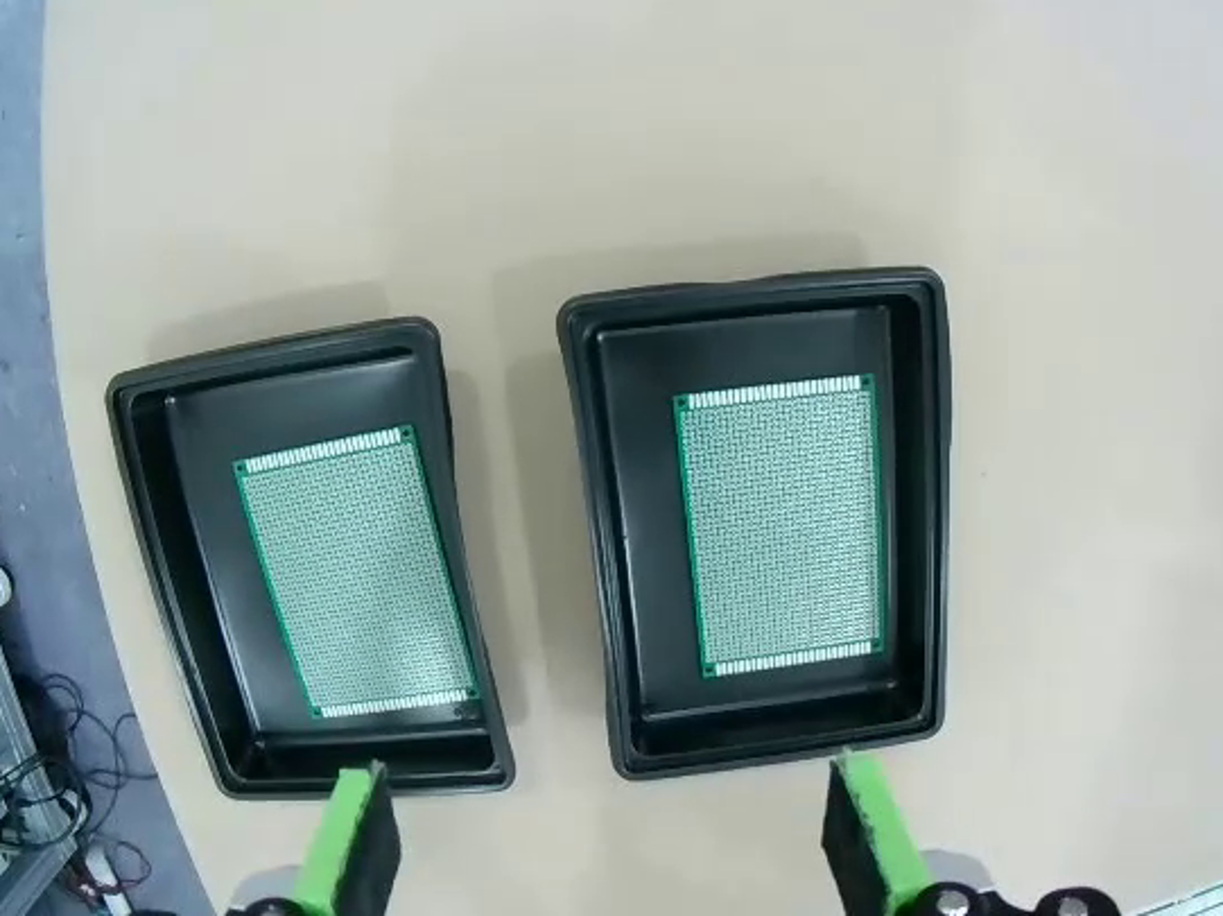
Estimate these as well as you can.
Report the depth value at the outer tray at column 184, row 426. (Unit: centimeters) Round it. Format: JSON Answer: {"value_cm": 30}
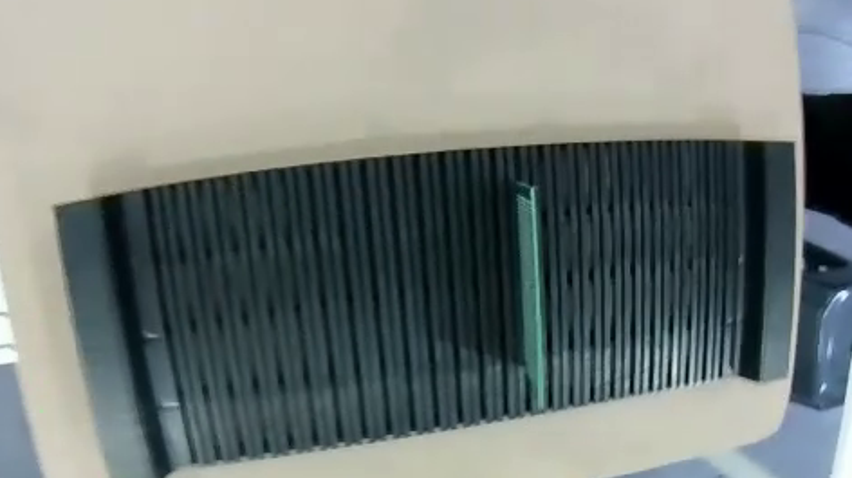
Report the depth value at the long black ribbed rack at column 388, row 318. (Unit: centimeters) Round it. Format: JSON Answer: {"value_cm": 39}
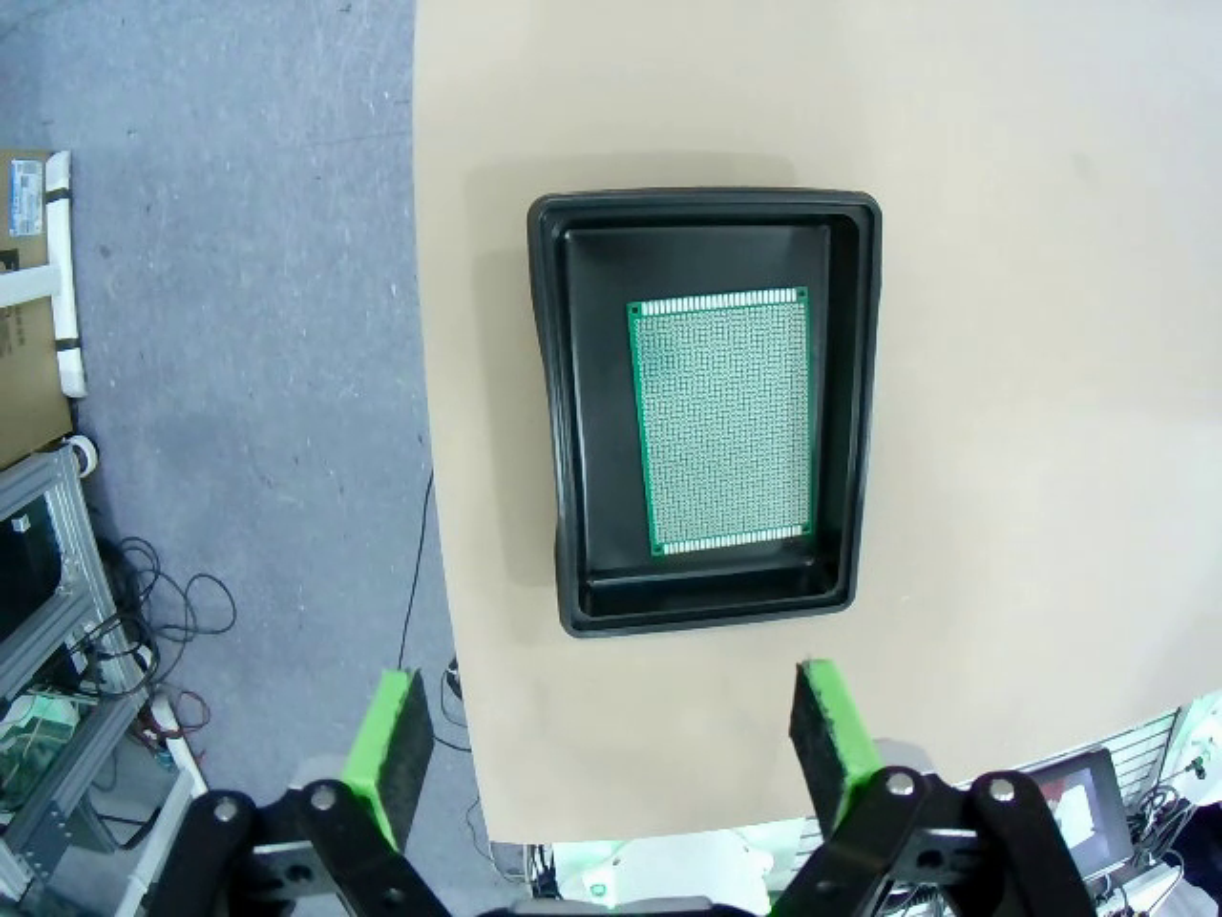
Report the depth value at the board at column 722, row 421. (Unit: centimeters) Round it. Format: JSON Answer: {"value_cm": 30}
